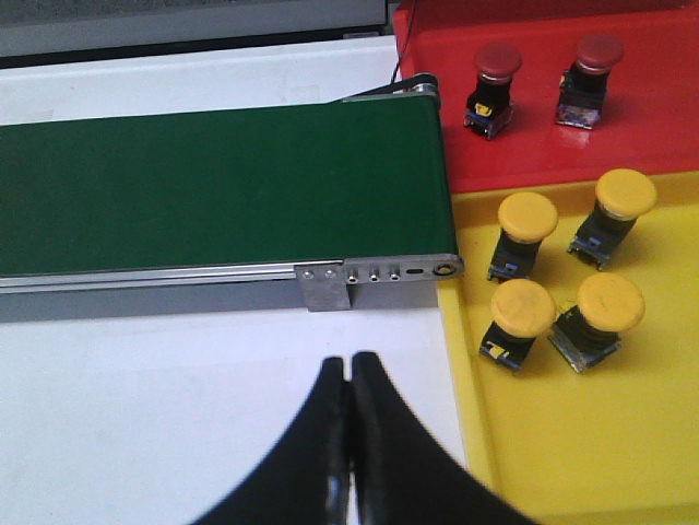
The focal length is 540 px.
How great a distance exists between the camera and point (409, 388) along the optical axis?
382 mm

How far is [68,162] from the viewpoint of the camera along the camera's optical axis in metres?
0.428

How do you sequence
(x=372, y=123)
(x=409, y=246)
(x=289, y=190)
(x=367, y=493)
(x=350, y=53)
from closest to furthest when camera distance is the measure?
(x=367, y=493), (x=409, y=246), (x=289, y=190), (x=372, y=123), (x=350, y=53)

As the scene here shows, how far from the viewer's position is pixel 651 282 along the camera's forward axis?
0.404 m

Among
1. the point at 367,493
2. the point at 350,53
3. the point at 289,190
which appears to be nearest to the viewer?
the point at 367,493

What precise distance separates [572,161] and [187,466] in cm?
39.2

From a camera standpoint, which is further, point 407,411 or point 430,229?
point 430,229

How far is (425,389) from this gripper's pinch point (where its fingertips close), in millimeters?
277

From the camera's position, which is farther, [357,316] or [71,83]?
[71,83]

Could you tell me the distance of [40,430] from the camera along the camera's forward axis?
15.40 inches

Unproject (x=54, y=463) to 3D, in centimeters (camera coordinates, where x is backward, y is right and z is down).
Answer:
(-37.8, -20.3, 14.9)

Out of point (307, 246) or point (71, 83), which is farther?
point (71, 83)

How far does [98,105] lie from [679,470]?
59.2cm

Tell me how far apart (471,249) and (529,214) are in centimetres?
8.5

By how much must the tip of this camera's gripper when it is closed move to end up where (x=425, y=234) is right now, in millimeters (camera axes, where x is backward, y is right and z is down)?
(-246, 51, -42)

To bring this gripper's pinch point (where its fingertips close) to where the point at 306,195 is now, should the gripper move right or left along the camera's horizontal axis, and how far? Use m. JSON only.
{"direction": "left", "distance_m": 0.032}

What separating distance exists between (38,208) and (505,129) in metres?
0.395

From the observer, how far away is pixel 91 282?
0.378 meters

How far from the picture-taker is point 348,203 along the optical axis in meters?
0.383

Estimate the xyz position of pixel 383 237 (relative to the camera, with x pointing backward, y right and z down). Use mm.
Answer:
(-365, 26, -8)

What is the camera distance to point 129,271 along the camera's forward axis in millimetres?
371

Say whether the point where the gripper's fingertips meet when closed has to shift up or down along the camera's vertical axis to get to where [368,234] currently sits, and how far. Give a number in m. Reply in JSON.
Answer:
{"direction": "up", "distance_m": 0.042}

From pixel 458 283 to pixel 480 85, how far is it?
0.587 feet

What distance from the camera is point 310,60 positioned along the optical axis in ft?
1.887

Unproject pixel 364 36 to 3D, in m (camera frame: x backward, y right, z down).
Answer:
(-0.588, 0.020, -0.232)

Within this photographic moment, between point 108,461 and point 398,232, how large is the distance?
10.04 inches

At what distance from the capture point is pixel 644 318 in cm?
39.1
